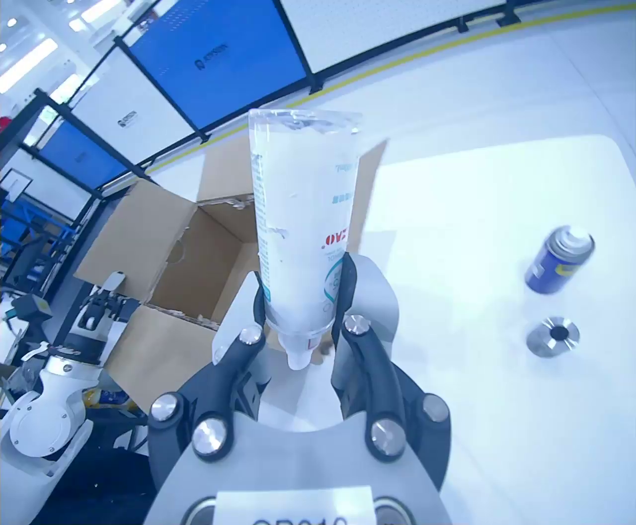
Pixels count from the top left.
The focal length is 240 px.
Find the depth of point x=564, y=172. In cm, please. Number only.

35.3

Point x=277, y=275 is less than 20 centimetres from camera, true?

yes

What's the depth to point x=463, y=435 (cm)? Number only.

27.4

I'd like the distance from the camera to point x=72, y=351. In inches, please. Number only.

12.9

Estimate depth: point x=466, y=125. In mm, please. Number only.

1267

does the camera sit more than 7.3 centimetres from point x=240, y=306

yes

